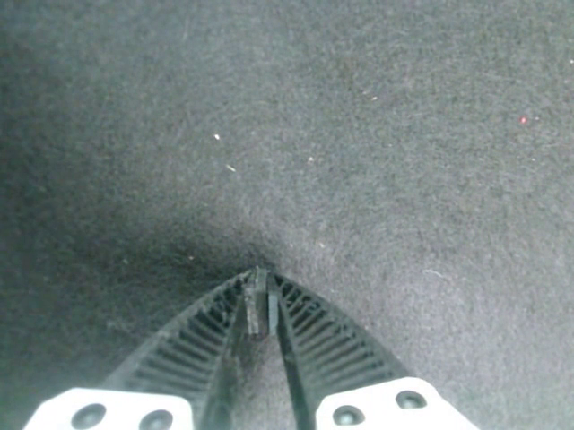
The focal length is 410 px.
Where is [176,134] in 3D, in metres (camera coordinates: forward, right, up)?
(0.120, -0.031, 0.022)

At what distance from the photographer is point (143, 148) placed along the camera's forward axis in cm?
11.9

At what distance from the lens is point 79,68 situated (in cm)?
11.5

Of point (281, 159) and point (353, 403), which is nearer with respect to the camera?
point (353, 403)

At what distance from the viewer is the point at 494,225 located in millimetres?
138

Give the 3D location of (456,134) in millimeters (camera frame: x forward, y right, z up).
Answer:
(134, 57, 24)

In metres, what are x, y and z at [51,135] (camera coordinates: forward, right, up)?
(0.116, -0.065, 0.021)

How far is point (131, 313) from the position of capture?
0.403 ft

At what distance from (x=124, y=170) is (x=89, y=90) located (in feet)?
0.08

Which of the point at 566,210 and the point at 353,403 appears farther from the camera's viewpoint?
the point at 566,210

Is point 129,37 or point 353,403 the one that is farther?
point 129,37

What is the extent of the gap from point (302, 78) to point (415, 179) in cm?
4.9

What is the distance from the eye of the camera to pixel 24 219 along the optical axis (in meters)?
0.12

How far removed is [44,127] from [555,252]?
0.534 ft

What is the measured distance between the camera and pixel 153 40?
0.383ft

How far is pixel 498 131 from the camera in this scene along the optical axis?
0.444 ft

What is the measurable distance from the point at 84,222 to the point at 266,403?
0.267 feet

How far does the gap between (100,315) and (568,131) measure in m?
0.16

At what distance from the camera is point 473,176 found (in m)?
0.14

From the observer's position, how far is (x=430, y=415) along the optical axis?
79mm

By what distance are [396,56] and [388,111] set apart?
16 millimetres
